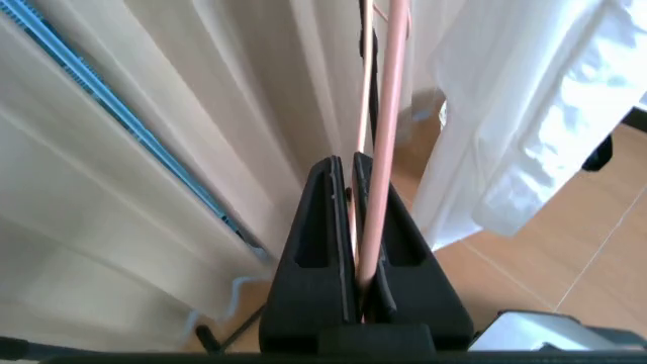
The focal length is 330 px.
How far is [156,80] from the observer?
0.585 m

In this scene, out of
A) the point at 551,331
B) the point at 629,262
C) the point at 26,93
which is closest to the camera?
the point at 26,93

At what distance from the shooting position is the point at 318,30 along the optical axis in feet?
2.808

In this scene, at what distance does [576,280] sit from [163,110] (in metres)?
1.289

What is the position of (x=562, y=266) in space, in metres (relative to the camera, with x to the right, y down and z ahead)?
(0.805, 0.286, 1.088)

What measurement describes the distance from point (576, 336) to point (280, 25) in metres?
0.976

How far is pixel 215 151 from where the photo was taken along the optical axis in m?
0.784

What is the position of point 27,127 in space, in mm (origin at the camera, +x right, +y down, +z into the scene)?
(-465, -84, 518)

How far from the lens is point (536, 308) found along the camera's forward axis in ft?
3.400

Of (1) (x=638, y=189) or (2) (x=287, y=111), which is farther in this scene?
(1) (x=638, y=189)

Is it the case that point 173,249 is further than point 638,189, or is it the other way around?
point 638,189

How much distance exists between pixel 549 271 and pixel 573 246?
0.434 ft

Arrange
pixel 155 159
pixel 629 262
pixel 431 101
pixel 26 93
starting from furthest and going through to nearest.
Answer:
pixel 431 101, pixel 629 262, pixel 155 159, pixel 26 93

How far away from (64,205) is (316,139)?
2.152ft

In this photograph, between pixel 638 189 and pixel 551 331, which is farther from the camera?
pixel 638 189

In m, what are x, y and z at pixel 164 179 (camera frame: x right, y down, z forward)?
(-0.325, -0.003, 0.683)

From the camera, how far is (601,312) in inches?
39.10

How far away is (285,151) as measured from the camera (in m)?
0.963

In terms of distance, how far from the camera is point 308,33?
2.504 feet

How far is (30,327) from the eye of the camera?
2.347 ft

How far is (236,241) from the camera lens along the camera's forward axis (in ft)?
3.227

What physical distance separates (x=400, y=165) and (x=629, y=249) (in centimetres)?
80.6

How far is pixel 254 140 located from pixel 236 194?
16.1cm
